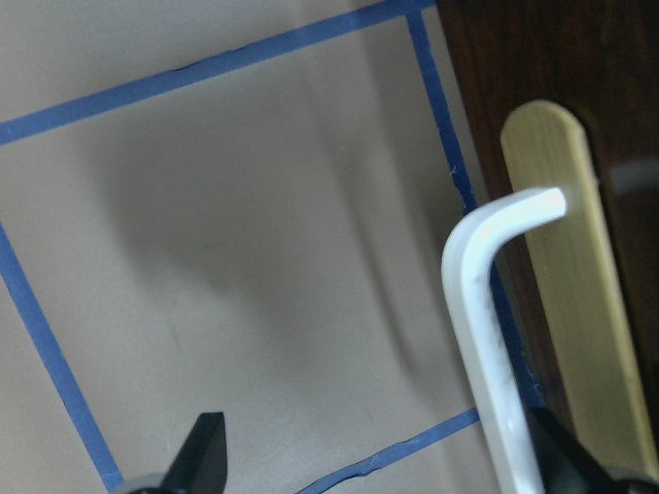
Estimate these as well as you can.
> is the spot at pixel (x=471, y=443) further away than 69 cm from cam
no
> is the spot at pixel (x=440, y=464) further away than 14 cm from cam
yes
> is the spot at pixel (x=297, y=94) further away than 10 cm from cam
yes
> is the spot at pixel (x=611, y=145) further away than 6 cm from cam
yes
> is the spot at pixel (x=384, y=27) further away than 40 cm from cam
no
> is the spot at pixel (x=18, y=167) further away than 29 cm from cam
no
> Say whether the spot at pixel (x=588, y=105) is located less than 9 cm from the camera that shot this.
no
